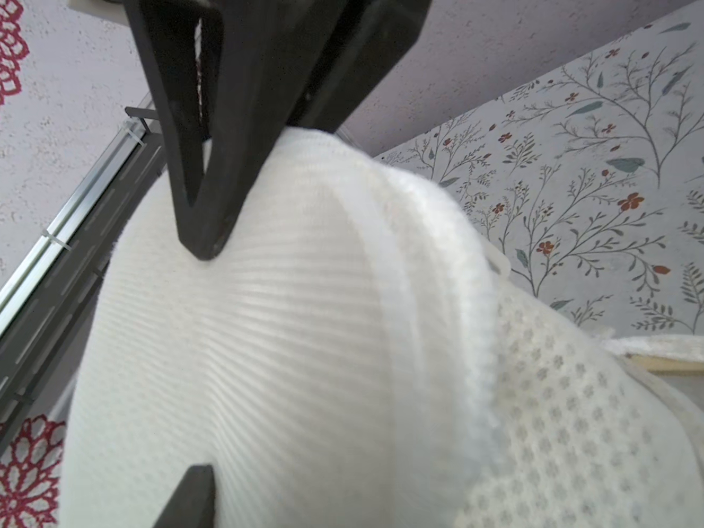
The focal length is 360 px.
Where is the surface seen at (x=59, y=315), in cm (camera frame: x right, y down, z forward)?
(-34.3, 5.6, 35.3)

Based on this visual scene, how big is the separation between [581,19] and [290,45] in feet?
2.192

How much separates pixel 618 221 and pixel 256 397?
447 millimetres

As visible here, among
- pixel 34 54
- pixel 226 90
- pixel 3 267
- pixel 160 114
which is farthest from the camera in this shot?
pixel 34 54

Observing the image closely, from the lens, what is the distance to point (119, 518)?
0.098 m

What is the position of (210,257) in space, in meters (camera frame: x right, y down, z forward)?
(-0.041, -0.002, 0.097)

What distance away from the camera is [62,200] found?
0.446 m

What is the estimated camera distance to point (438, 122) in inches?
30.28

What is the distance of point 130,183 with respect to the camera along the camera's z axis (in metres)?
0.460

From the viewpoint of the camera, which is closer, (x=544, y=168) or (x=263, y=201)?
(x=263, y=201)

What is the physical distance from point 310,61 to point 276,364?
58mm

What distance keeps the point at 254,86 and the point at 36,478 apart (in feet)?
1.990

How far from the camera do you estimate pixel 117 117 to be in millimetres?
516

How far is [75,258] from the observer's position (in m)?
0.396

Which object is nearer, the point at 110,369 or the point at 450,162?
the point at 110,369

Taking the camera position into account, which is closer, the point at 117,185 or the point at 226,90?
the point at 226,90

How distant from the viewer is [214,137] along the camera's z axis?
0.262 feet

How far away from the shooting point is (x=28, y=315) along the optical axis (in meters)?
0.360

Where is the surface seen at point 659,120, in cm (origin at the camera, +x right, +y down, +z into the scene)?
(30.6, -13.7, 45.9)

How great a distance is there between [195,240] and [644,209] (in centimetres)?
44.7

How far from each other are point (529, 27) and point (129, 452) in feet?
2.331

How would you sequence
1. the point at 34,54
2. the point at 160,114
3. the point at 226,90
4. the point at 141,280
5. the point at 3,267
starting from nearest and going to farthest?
1. the point at 226,90
2. the point at 160,114
3. the point at 141,280
4. the point at 3,267
5. the point at 34,54

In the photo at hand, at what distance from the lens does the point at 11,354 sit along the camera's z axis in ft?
1.101
